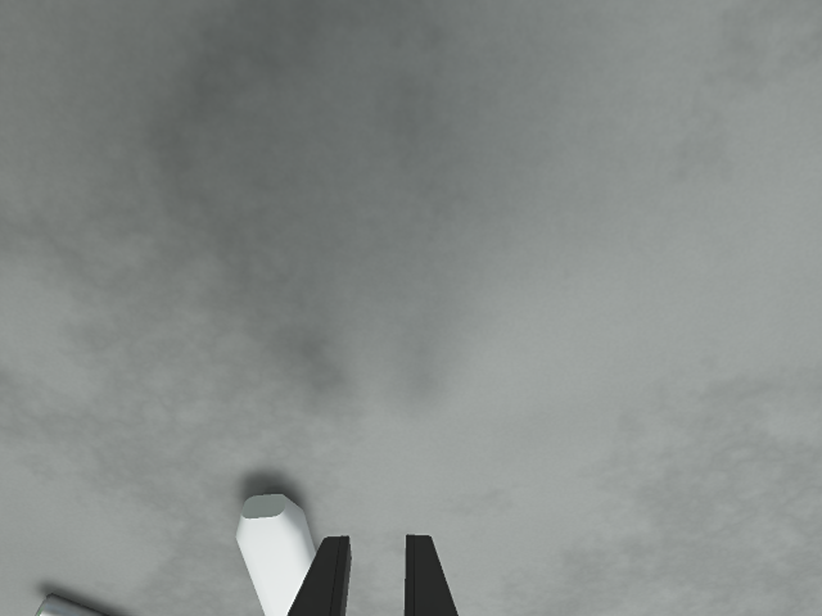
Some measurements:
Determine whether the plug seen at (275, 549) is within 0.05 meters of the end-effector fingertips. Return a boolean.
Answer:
True
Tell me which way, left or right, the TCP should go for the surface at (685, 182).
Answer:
right
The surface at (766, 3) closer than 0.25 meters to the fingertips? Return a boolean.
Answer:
True
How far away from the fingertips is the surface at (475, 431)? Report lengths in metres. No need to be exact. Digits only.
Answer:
0.03
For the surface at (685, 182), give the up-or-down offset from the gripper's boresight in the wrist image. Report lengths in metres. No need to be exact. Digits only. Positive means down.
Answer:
-0.06
